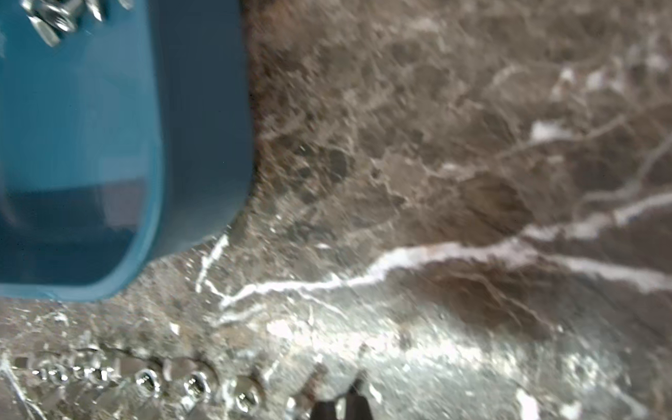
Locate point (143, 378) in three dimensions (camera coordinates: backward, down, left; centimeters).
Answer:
(-20.7, 9.7, 11.8)

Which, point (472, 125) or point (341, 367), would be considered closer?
point (472, 125)

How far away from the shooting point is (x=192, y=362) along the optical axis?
18.9 cm

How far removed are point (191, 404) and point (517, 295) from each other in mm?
187

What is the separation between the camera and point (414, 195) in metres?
0.14

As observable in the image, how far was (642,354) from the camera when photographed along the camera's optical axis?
0.381ft

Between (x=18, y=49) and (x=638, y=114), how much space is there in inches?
12.88

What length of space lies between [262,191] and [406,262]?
0.07 m

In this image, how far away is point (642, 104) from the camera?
0.363 ft

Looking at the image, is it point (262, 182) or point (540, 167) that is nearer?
point (540, 167)

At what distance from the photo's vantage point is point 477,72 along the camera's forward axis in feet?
0.42

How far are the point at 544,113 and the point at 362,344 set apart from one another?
0.362ft

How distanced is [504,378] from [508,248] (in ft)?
0.16

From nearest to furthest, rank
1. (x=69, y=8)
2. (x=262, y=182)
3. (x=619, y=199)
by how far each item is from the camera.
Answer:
(x=619, y=199) → (x=262, y=182) → (x=69, y=8)

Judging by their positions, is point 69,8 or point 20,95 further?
point 20,95

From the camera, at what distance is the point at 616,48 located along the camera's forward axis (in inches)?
4.40

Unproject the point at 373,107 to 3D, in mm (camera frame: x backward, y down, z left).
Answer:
(-142, -38, -15)

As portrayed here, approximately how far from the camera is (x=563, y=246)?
122 millimetres

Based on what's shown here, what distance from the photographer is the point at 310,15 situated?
0.15m

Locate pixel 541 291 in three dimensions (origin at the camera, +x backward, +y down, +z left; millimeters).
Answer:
(-126, 28, -74)

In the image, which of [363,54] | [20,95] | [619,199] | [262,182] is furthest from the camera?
[20,95]

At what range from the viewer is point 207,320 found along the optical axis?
189mm

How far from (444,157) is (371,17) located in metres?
0.06
